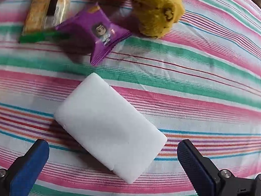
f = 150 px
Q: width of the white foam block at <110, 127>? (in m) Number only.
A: 0.054
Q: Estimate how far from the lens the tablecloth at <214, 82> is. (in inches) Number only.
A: 6.7
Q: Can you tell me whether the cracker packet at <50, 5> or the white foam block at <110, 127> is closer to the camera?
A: white foam block
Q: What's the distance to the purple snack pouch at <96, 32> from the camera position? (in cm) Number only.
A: 13.4
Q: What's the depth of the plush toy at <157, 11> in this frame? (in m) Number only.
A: 0.130
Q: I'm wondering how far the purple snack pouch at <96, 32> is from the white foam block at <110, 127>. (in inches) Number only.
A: 3.4
